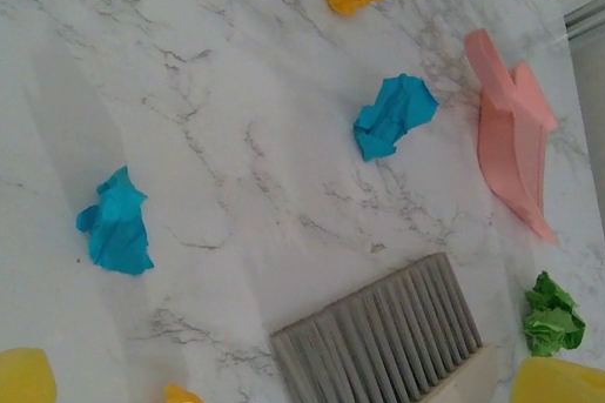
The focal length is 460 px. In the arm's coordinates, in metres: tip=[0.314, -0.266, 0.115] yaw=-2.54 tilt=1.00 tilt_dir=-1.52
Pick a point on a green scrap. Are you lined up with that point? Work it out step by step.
Green scrap: pixel (553, 327)
Where the gripper would land if lowered vertically: (109, 371)
Offset right in the picture ≈ 0.333 m
Offset up in the picture ≈ 0.036 m
Picture right, in the arm's axes = (cos(yaw), sin(yaw)) = (cos(-2.54), sin(-2.54)) = (-0.824, -0.566)
Picture up, in the arm's axes = (-sin(yaw), cos(yaw)) = (0.566, -0.824)
Move = offset right × picture right + offset up × picture up = 0.333 × (-0.824, -0.566) + 0.036 × (0.566, -0.824) = (-0.254, -0.218) m
Goal = tip + move = (0.314, -0.266) + (-0.254, -0.218) = (0.060, -0.484) m
Length of the move = √((-0.254)² + (-0.218)²) = 0.335 m
Lined up (within 0.02 m)? 0.335 ≥ 0.02, so no
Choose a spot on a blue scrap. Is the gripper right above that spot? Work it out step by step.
Blue scrap: pixel (118, 247)
Where the gripper would land if lowered vertically: (109, 371)
Offset right in the picture ≈ -0.003 m
Offset up in the picture ≈ 0.047 m
Picture right, in the arm's axes = (cos(yaw), sin(yaw)) = (cos(-2.54), sin(-2.54)) = (-0.824, -0.566)
Picture up, in the arm's axes = (-sin(yaw), cos(yaw)) = (0.566, -0.824)
Move = offset right × picture right + offset up × picture up = -0.003 × (-0.824, -0.566) + 0.047 × (0.566, -0.824) = (0.029, -0.037) m
Goal = tip + move = (0.314, -0.266) + (0.029, -0.037) = (0.343, -0.303) m
Length of the move = √(0.029² + (-0.037)²) = 0.047 m
Lined up (within 0.02 m)? 0.047 ≥ 0.02, so no
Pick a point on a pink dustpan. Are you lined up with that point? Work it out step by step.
Pink dustpan: pixel (509, 162)
Where the gripper would land if lowered vertically: (109, 371)
Offset right in the picture ≈ 0.291 m
Offset up in the picture ≈ 0.164 m
Picture right, in the arm's axes = (cos(yaw), sin(yaw)) = (cos(-2.54), sin(-2.54)) = (-0.824, -0.566)
Picture up, in the arm's axes = (-sin(yaw), cos(yaw)) = (0.566, -0.824)
Move = offset right × picture right + offset up × picture up = 0.291 × (-0.824, -0.566) + 0.164 × (0.566, -0.824) = (-0.147, -0.300) m
Goal = tip + move = (0.314, -0.266) + (-0.147, -0.300) = (0.167, -0.566) m
Length of the move = √((-0.147)² + (-0.300)²) = 0.334 m
Lined up (within 0.02 m)? 0.334 ≥ 0.02, so no
